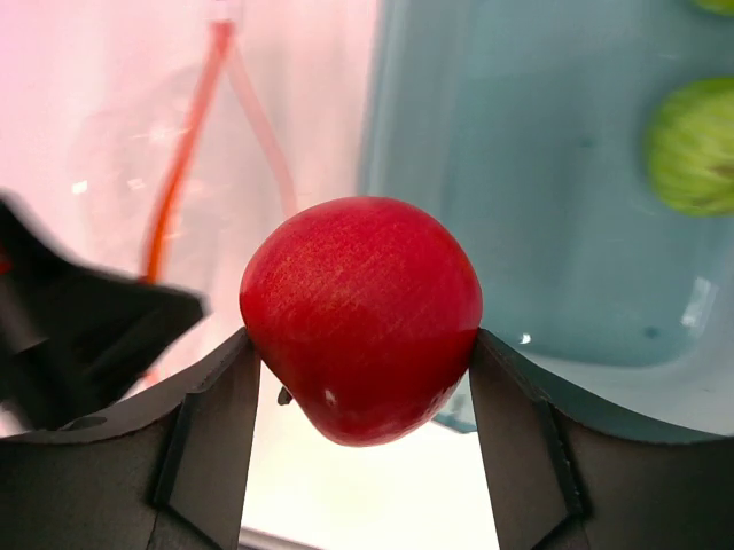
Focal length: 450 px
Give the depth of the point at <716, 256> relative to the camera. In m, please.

0.282 meters

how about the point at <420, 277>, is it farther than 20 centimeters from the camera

no

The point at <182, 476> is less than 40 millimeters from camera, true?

no

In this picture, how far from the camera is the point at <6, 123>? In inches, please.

18.5 inches

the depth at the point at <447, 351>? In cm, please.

12.1 centimeters

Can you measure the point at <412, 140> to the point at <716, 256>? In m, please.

0.215 meters

